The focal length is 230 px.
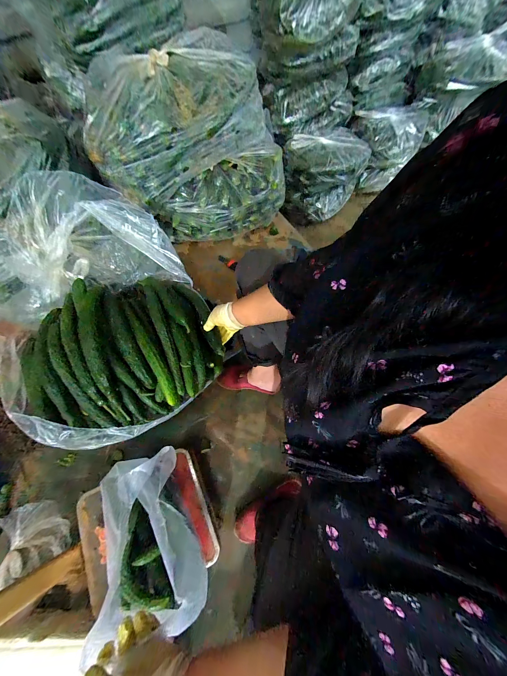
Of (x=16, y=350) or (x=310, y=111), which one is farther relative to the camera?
(x=310, y=111)

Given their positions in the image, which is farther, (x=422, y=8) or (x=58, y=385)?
(x=422, y=8)

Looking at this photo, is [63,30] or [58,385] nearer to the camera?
[58,385]

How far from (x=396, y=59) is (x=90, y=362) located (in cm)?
180.8

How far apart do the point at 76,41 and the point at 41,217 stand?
47.8cm

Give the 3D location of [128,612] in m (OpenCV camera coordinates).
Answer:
(-0.265, 0.578, 0.477)

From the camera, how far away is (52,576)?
58.5 centimetres

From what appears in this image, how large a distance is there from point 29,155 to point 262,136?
65.1 centimetres

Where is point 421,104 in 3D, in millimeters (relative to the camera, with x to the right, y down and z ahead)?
(805, -1122, 1087)

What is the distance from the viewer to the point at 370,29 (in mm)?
945

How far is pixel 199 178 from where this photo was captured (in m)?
0.752

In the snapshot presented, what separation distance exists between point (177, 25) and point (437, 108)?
1.180 meters

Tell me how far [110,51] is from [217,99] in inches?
12.71

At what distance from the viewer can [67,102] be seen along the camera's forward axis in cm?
71.4

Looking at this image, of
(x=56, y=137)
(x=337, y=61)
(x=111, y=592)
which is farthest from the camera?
(x=337, y=61)

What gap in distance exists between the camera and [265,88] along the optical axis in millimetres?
973

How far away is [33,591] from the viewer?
54.7cm

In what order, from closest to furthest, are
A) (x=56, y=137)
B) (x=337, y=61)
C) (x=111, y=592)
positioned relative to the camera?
(x=111, y=592) < (x=56, y=137) < (x=337, y=61)

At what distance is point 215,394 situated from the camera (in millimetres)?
810

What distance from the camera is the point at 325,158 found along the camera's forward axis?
939 mm

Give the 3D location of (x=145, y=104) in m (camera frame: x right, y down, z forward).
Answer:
(-0.245, -0.528, 0.513)

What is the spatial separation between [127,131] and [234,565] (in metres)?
1.170

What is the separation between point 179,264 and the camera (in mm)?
692
